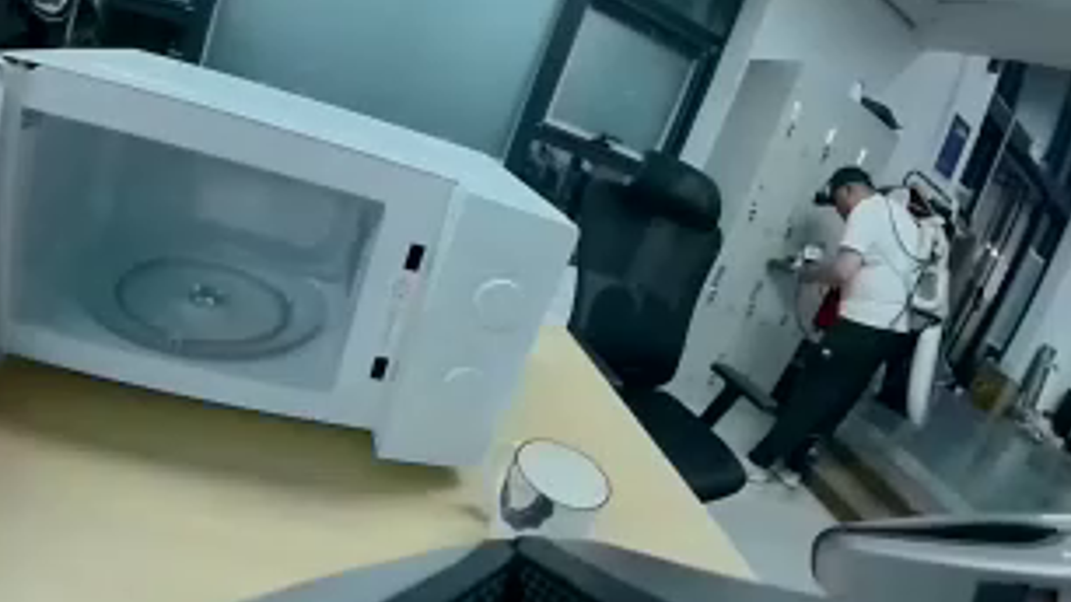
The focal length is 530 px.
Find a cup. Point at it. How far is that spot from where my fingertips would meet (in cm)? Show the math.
Where the fingertips would meet: at (528, 534), depth ≈ 11.0 cm
Cup: at (558, 488), depth ≈ 35.7 cm
Forward = object depth - fingertip depth = 35.7 - 11.0 = 24.7 cm
Right of the fingertips ≈ 3.8 cm
Down from the fingertips ≈ 8.5 cm
Distance = √(forward² + right² + down²) = √(24.7² + 3.8² + 8.5²) = 26.4 cm
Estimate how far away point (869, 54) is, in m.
2.564
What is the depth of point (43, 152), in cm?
32.9
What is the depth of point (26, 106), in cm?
28.2
